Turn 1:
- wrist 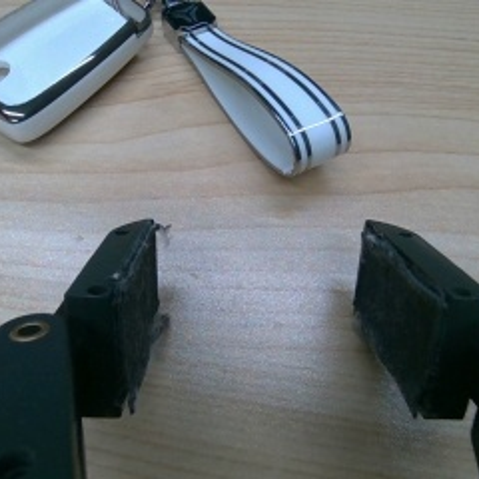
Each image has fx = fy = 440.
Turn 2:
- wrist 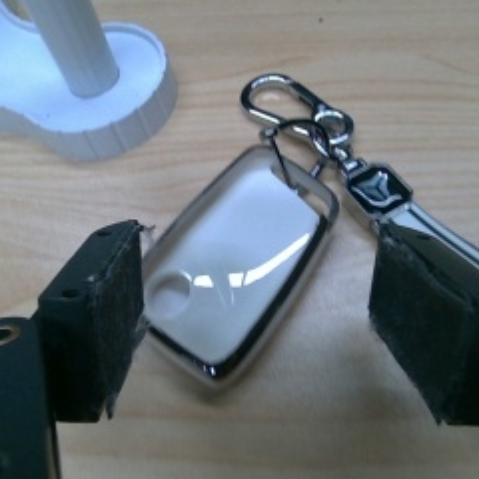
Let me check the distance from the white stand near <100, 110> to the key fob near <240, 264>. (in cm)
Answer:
Around 8.0 centimeters.
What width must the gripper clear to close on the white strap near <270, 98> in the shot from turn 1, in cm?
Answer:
Around 2.4 centimeters.
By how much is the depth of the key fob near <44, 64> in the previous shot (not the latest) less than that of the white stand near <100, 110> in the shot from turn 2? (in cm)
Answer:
2.3 centimeters.
